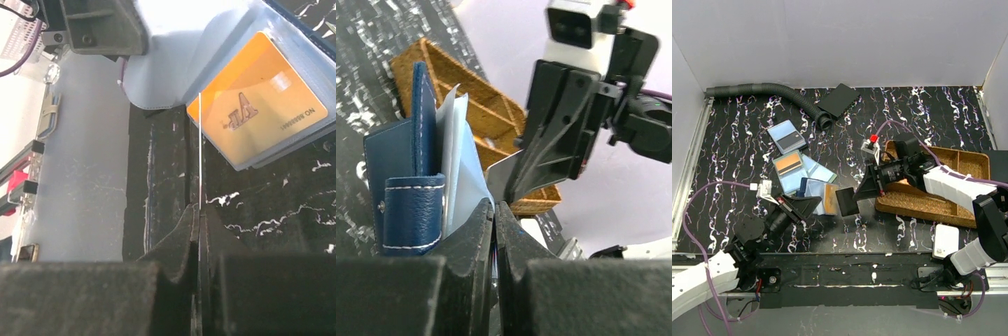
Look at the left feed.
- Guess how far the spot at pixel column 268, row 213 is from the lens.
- About 27.1 cm
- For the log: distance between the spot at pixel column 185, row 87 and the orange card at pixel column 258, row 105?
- About 5.1 cm
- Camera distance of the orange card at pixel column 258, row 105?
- About 18.2 cm
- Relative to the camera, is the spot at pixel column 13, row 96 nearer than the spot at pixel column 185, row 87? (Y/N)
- N
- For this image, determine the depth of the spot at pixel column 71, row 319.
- About 3.1 cm
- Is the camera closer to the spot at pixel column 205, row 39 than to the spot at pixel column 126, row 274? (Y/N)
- N
